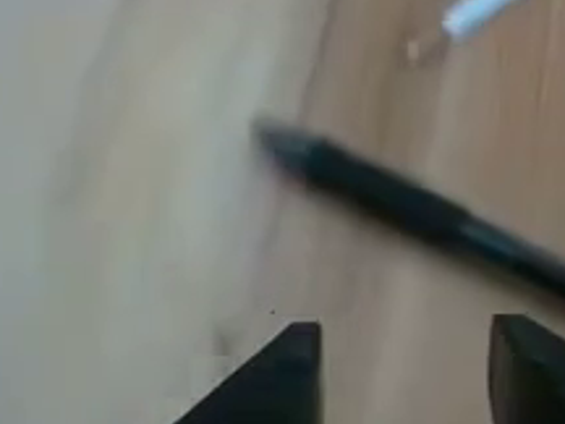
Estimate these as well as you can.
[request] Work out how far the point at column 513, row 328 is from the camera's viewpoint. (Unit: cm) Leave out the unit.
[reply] 10.1
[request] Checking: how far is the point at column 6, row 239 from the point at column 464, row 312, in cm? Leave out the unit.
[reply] 10.3
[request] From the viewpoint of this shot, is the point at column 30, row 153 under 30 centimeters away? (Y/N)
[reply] Y
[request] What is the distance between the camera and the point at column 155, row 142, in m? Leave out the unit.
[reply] 0.206
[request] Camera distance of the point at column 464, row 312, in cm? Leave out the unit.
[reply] 18.5
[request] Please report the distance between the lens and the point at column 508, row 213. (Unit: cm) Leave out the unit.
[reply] 19.8
